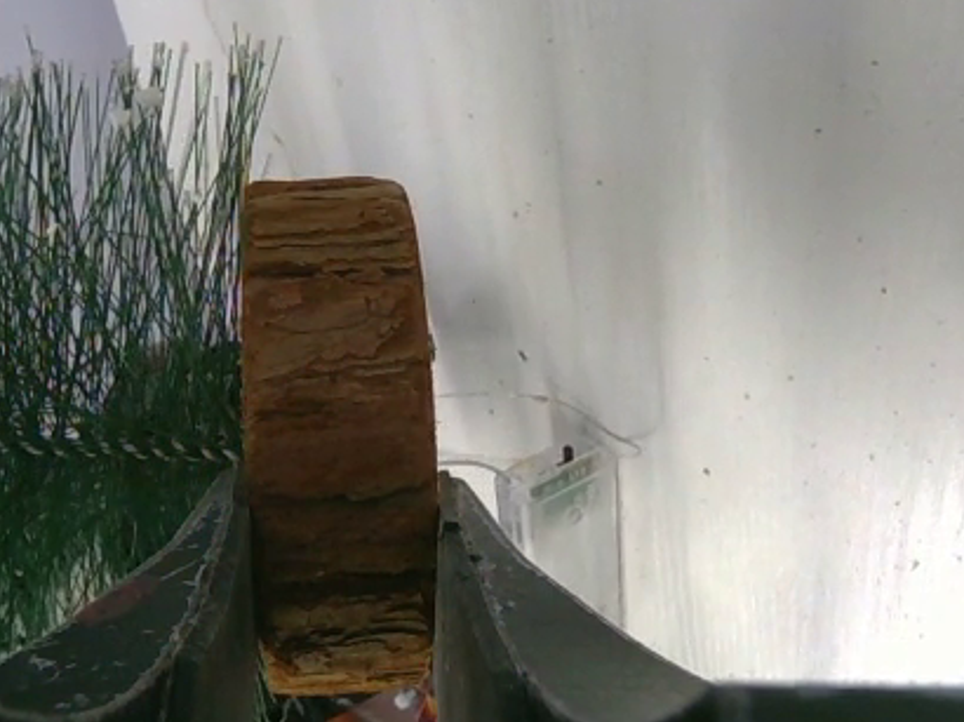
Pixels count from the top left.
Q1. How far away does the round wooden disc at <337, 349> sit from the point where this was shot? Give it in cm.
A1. 12.6 cm

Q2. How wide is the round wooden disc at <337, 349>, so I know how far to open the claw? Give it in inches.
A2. 1.0 in

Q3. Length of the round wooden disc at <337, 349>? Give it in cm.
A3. 7.8 cm

